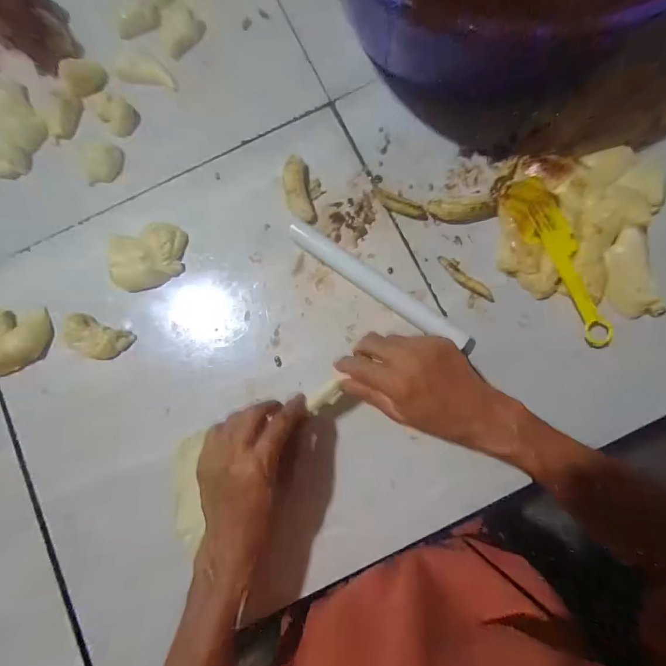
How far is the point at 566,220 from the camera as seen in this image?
1.247ft

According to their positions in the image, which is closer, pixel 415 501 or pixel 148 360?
pixel 415 501

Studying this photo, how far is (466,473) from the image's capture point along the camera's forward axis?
16.63 inches

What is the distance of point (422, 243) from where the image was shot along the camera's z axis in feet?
1.348

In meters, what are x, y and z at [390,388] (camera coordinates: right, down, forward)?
(0.047, 0.045, 0.290)

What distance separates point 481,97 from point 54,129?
1.685ft

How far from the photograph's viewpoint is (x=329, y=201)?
0.423 metres

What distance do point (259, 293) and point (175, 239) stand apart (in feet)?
0.381

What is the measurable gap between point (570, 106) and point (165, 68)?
19.12 inches

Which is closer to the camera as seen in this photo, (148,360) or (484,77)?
(484,77)

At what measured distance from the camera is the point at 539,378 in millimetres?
393

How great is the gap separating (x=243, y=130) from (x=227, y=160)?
4.4cm

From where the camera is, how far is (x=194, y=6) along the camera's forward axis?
1.476ft

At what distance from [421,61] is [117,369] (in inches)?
20.72

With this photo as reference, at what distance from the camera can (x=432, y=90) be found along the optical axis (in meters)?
0.410

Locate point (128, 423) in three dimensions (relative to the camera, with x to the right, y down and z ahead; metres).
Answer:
(-0.279, 0.123, 0.486)

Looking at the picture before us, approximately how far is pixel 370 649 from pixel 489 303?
0.338m

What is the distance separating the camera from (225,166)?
436 millimetres

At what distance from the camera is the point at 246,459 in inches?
11.67

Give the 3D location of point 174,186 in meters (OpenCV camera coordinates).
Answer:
(-0.193, -0.179, 0.435)
